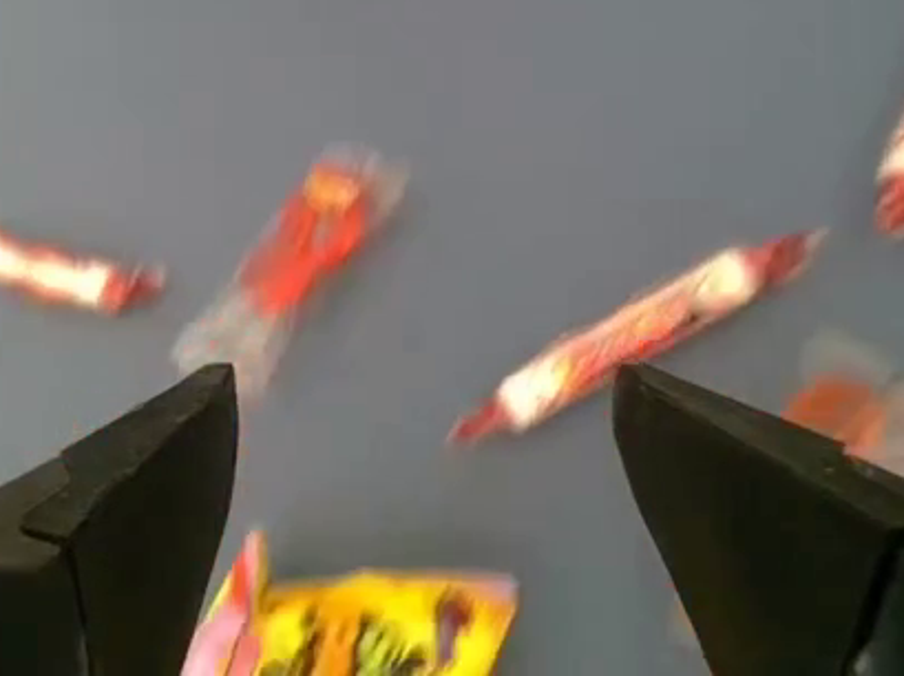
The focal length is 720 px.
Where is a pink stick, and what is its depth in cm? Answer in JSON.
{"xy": [635, 332], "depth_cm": 16.6}
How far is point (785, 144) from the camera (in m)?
0.18
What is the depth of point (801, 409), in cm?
15.4
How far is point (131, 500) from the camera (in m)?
0.07
